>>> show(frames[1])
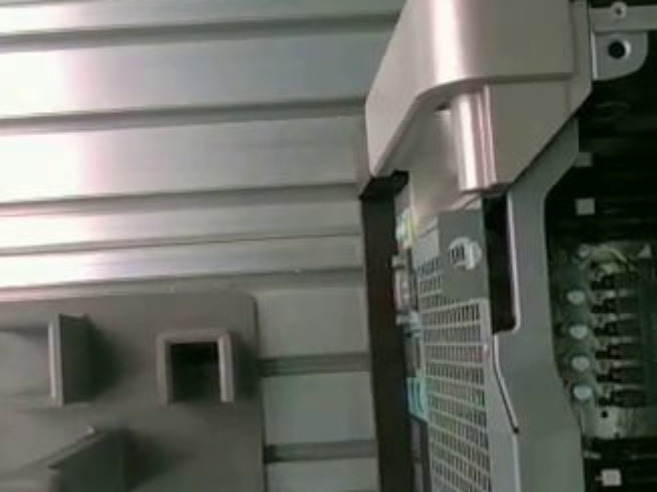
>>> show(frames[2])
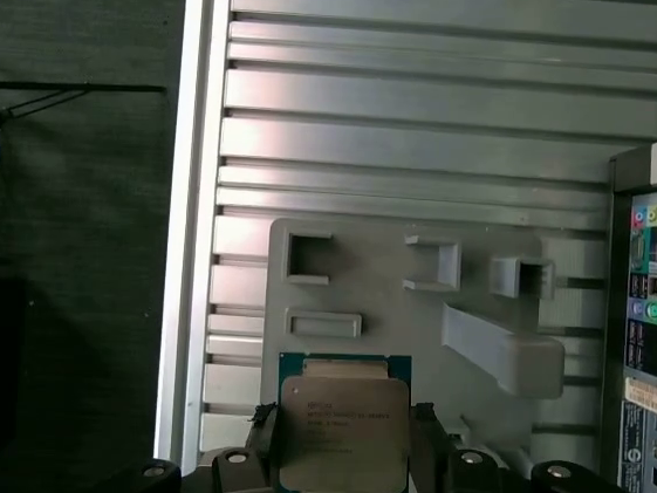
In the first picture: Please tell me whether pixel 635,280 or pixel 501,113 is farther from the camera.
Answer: pixel 635,280
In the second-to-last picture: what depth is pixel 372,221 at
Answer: 35.7 centimeters
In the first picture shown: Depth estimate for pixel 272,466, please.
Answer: 35.8 centimeters
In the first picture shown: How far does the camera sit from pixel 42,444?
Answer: 34.6 centimeters
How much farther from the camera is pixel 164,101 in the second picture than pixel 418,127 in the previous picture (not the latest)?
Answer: 95.3 centimeters
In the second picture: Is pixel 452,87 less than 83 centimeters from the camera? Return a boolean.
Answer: true
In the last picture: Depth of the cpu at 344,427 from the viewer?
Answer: 15.4 centimeters
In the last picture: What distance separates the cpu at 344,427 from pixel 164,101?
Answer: 122.0 centimeters
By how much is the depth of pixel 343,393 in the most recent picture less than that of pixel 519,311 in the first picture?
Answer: 6.2 centimeters
